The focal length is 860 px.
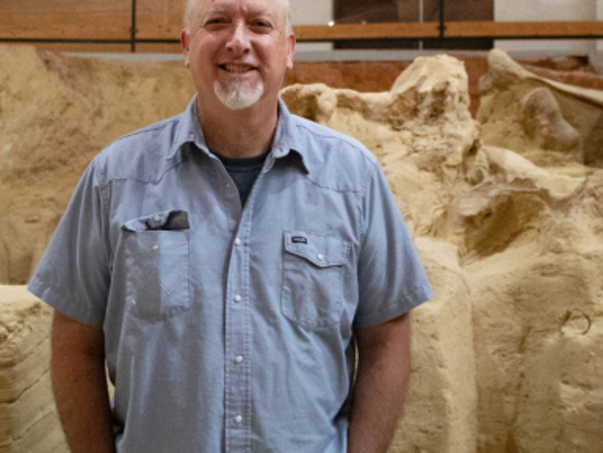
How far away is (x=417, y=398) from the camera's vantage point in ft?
8.75

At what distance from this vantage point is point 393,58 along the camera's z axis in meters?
8.80

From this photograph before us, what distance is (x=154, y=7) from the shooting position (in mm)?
8893

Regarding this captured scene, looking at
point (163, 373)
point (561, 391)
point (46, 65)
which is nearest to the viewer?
point (163, 373)

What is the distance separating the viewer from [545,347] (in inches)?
113

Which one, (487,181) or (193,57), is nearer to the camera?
(193,57)

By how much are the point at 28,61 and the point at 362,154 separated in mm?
7376

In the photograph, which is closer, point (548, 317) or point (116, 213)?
point (116, 213)

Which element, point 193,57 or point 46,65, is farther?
point 46,65

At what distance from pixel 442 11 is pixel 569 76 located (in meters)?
1.40

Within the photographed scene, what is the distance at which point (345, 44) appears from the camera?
9.04m

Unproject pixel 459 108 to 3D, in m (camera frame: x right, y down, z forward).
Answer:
(0.71, -0.53, 3.91)

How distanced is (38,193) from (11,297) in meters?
5.89

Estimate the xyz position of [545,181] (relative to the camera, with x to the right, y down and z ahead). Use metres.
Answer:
(1.01, -0.19, 3.66)

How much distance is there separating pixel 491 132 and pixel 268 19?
5145 millimetres

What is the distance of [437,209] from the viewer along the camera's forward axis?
3467 mm

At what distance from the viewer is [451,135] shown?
3748 mm

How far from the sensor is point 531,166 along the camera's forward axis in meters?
3.86

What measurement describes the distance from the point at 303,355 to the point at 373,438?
253 millimetres

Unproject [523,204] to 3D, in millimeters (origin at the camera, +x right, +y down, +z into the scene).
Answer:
(808, -85, 3229)

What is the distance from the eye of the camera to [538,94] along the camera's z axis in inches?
255

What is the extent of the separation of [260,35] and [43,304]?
4.04 ft

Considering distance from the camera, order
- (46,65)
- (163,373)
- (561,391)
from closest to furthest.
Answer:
(163,373) → (561,391) → (46,65)
